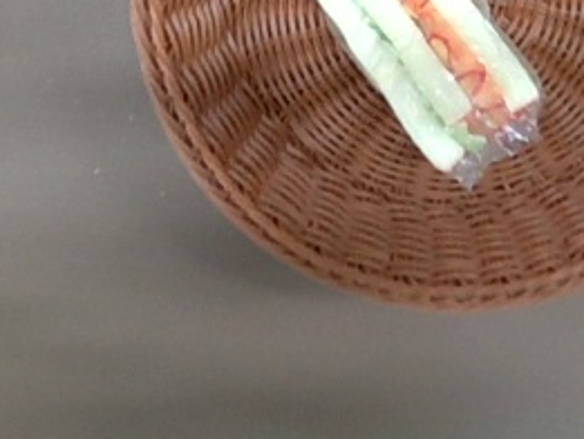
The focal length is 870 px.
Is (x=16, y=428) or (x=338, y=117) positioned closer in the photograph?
(x=338, y=117)

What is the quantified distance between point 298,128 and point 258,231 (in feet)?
0.195

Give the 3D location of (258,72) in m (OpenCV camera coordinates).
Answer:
(-0.016, -0.073, 0.432)

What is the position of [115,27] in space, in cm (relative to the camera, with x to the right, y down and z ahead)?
(-8.9, -9.7, 44.3)

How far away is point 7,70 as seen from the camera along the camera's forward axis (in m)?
0.457

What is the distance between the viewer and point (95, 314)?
50.4 centimetres

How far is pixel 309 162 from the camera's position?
445 mm

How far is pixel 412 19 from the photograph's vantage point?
0.333m

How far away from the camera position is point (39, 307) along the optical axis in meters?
0.506

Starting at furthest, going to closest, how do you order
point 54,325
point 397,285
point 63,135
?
point 54,325 > point 63,135 > point 397,285

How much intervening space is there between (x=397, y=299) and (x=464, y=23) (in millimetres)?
153

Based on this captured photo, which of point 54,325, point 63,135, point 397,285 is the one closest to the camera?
point 397,285

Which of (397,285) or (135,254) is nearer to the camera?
(397,285)

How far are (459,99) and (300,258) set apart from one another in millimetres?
137

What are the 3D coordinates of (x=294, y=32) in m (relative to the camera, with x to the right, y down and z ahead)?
(0.002, -0.091, 0.420)

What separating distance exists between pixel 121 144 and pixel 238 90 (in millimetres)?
78

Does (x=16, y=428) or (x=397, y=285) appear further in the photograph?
(x=16, y=428)

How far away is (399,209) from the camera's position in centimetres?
44.7

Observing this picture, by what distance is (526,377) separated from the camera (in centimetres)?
49.3

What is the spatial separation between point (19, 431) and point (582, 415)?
33.4cm

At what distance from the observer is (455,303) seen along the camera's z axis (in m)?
0.422

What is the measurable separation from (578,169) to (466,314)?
0.106 metres

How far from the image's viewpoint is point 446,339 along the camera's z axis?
0.489 metres
